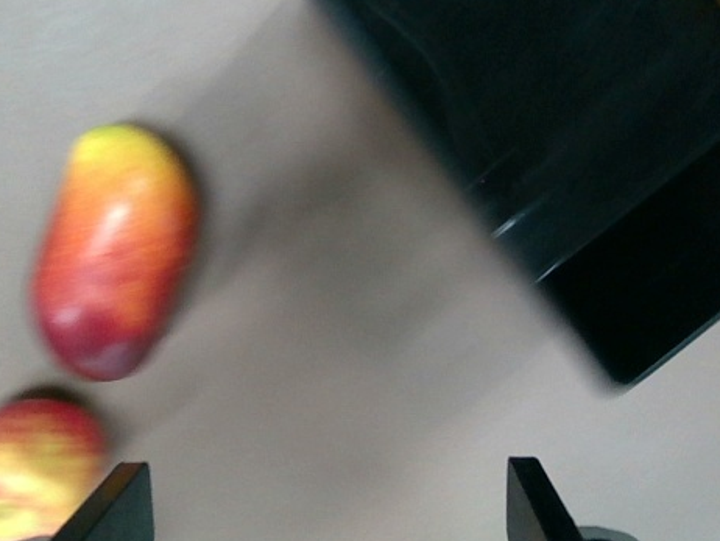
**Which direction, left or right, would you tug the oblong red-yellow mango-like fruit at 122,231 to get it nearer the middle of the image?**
Right

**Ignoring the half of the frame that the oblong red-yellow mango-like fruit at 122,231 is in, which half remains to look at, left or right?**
Right

